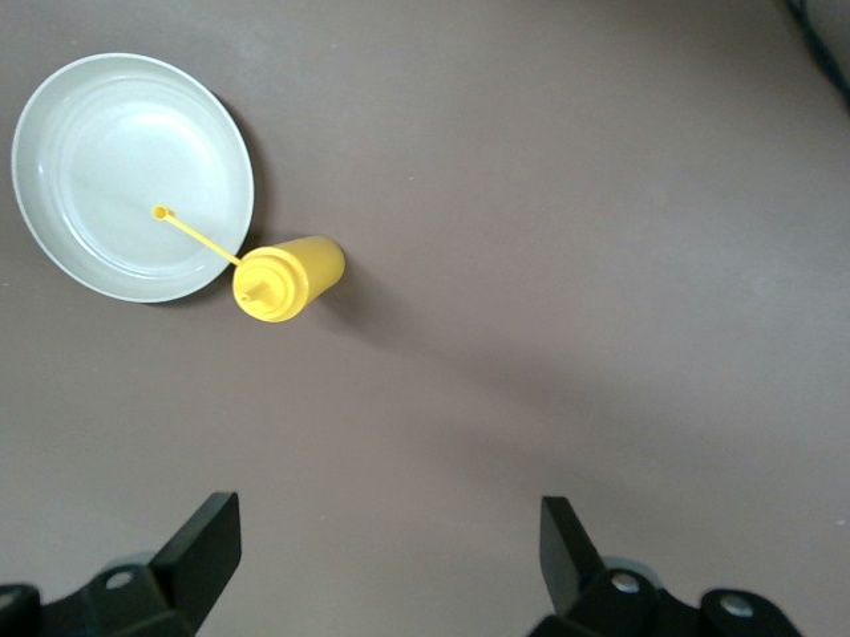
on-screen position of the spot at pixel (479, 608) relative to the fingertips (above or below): below
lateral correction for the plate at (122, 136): left
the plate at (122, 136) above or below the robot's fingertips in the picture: above
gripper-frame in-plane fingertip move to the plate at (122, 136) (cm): 24.4 left, 18.4 up
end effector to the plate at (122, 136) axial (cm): 29.2
